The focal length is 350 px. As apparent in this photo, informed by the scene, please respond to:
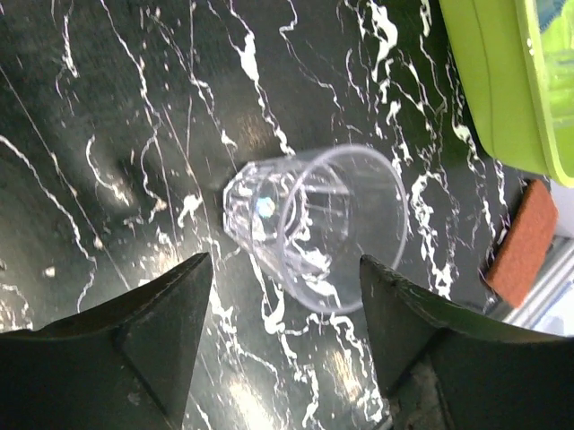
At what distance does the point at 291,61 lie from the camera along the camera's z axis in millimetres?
238

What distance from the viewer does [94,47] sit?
17.8 cm

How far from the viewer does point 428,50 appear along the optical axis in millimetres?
307

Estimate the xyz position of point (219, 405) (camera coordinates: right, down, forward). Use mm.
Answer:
(-50, 136, 252)

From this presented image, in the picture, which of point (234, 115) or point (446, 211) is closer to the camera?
point (234, 115)

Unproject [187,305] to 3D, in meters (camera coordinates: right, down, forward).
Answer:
(-0.033, 0.029, 0.115)

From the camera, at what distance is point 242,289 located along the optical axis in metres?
0.247

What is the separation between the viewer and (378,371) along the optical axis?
11.8 cm

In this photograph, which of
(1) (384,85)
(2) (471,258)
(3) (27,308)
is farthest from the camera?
(2) (471,258)

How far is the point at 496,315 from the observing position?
45.9 centimetres

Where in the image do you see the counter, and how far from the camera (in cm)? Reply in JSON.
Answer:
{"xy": [134, 90], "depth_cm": 19.1}

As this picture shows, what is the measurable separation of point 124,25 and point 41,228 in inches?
4.53

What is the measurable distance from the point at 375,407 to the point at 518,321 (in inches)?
11.17

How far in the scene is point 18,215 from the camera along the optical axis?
17.2 cm

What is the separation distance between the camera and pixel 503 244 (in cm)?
42.9

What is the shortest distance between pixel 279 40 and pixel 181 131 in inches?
3.59

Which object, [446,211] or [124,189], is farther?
[446,211]

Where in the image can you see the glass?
[314, 228]

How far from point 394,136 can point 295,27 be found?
0.124m
